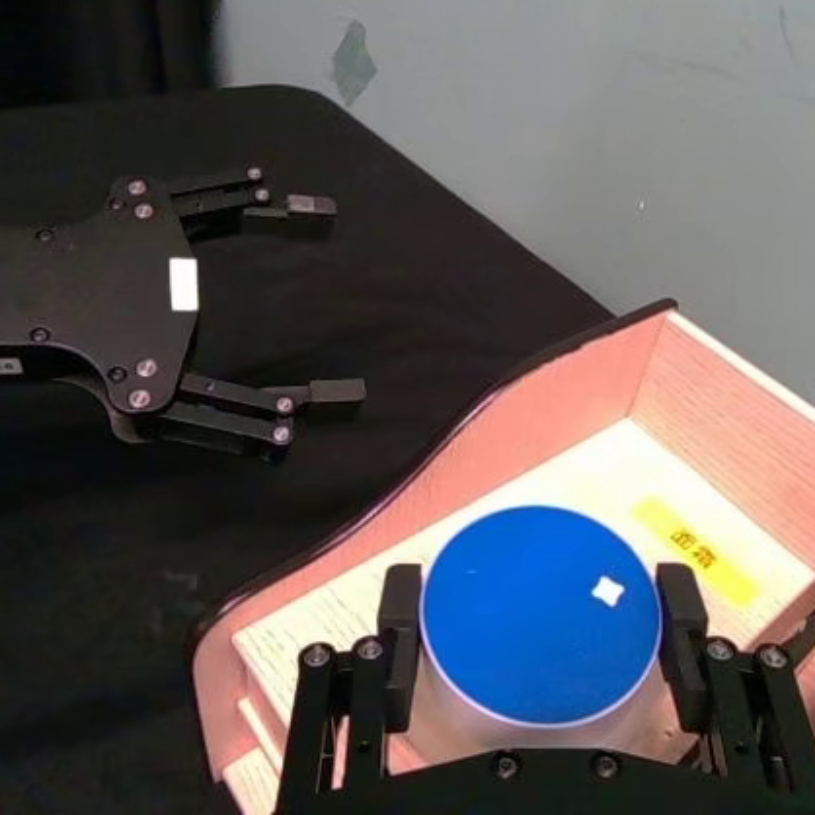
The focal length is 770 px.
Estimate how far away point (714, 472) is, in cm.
28.9
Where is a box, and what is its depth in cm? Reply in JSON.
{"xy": [743, 445], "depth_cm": 27.5}
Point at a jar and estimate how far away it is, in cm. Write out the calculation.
Pixel: (535, 615)
Edges: (422, 631), (659, 631)
Size in the image = 659 - 422 = 237 px
Real size: about 4.5 cm
Depth = focal length * real size / size in the image = 770 * 4.5 / 237 = 14.6 cm
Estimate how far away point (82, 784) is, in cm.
25.1
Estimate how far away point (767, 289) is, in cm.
43.8
